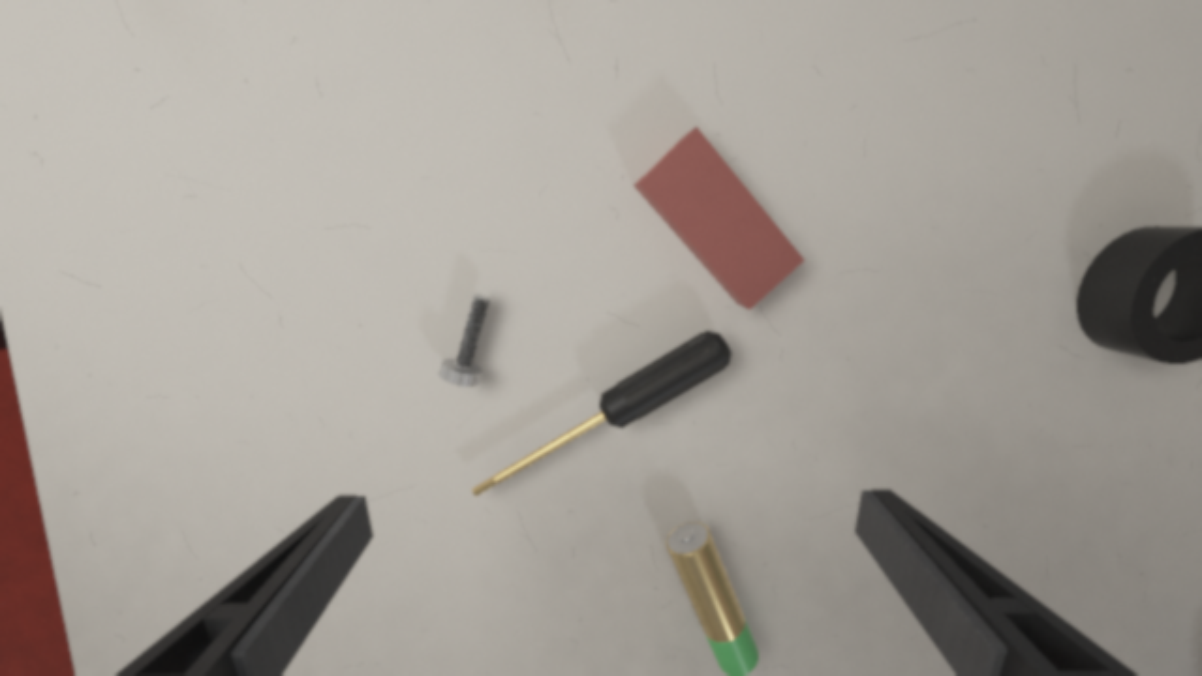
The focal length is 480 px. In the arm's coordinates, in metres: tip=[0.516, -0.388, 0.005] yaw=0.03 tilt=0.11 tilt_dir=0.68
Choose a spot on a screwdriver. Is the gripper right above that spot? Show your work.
Screwdriver: pixel (639, 395)
Where the gripper would land: (590, 382)
Gap right in the image ≈ 0.016 m
Gap up in the image ≈ 0.000 m
Image right, in the arm's axes = (cos(yaw), sin(yaw)) = (cos(0.03), sin(0.03)) = (1.000, 0.030)
Image up, in the arm's axes = (-sin(yaw), cos(yaw)) = (-0.030, 1.000)
Move = gap right × image right + gap up × image up = 0.016 × (1.000, 0.030) + 0.000 × (-0.030, 1.000) = (0.016, 0.000) m
Goal = tip + move = (0.516, -0.388) + (0.016, 0.000) = (0.532, -0.388) m
Distance to move = √(0.016² + 0.000²) = 0.016 m
Lined up (within 0.02 m)? 0.016 < 0.02, so yes
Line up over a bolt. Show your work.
Bolt: pixel (464, 363)
Where the gripper would land: (590, 382)
Gap right in the image ≈ -0.045 m
Gap up in the image ≈ 0.012 m
Image right, in the arm's axes = (cos(yaw), sin(yaw)) = (cos(0.03), sin(0.03)) = (1.000, 0.030)
Image up, in the arm's axes = (-sin(yaw), cos(yaw)) = (-0.030, 1.000)
Move = gap right × image right + gap up × image up = -0.045 × (1.000, 0.030) + 0.012 × (-0.030, 1.000) = (-0.045, 0.011) m
Goal = tip + move = (0.516, -0.388) + (-0.045, 0.011) = (0.471, -0.377) m
Distance to move = √((-0.045)² + 0.011²) = 0.046 m
Lined up before the move (within 0.02 m)? 0.046 ≥ 0.02, so no
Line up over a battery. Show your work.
Battery: pixel (712, 598)
Where the gripper would land: (590, 382)
Gap right in the image ≈ 0.044 m
Gap up in the image ≈ -0.085 m
Image right, in the arm's axes = (cos(yaw), sin(yaw)) = (cos(0.03), sin(0.03)) = (1.000, 0.030)
Image up, in the arm's axes = (-sin(yaw), cos(yaw)) = (-0.030, 1.000)
Move = gap right × image right + gap up × image up = 0.044 × (1.000, 0.030) + (-0.085) × (-0.030, 1.000) = (0.047, -0.084) m
Goal = tip + move = (0.516, -0.388) + (0.047, -0.084) = (0.563, -0.472) m
Distance to move = √(0.047² + (-0.084)²) = 0.096 m
Lined up before the move (within 0.02 m)? 0.096 ≥ 0.02, so no
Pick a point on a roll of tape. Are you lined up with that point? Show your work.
Roll of tape: pixel (1133, 288)
Where the gripper would land: (590, 382)
Gap right in the image ≈ 0.191 m
Gap up in the image ≈ 0.031 m
Image right, in the arm's axes = (cos(yaw), sin(yaw)) = (cos(0.03), sin(0.03)) = (1.000, 0.030)
Image up, in the arm's axes = (-sin(yaw), cos(yaw)) = (-0.030, 1.000)
Move = gap right × image right + gap up × image up = 0.191 × (1.000, 0.030) + 0.031 × (-0.030, 1.000) = (0.190, 0.037) m
Goal = tip + move = (0.516, -0.388) + (0.190, 0.037) = (0.706, -0.351) m
Distance to move = √(0.190² + 0.037²) = 0.194 m
Lined up (within 0.02 m)? 0.194 ≥ 0.02, so no
